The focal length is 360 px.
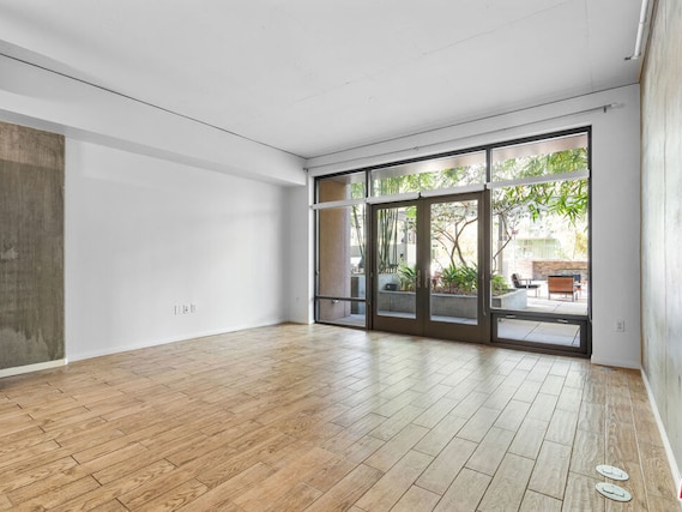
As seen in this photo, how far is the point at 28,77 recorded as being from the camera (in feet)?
12.6

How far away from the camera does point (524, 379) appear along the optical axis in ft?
12.1

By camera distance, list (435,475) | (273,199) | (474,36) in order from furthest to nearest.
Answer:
1. (273,199)
2. (474,36)
3. (435,475)

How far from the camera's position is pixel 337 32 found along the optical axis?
3.26 meters

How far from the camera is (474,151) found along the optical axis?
5.41 metres

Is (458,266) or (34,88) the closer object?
(34,88)

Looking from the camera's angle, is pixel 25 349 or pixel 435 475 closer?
pixel 435 475

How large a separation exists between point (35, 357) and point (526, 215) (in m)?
6.37

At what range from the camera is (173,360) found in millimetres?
4618

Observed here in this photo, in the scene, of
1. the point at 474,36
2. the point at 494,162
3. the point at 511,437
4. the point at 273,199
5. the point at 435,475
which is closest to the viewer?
the point at 435,475

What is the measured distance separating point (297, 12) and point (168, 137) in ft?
9.46

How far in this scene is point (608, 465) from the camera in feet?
6.97

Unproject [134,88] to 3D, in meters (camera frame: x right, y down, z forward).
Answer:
(-2.43, -1.99, 4.36)

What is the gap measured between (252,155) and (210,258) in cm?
188

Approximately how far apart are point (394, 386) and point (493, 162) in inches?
141

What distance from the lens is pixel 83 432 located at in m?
2.71

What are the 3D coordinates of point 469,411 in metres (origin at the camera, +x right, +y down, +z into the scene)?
(1.05, 1.27, 2.92)

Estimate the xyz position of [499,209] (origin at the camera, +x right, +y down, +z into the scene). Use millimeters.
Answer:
(2312, -680, 5197)

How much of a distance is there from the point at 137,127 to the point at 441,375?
478cm

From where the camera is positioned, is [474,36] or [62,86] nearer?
[474,36]

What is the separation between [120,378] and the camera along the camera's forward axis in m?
3.93

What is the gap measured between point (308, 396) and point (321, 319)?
3.93m

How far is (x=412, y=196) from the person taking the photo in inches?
235
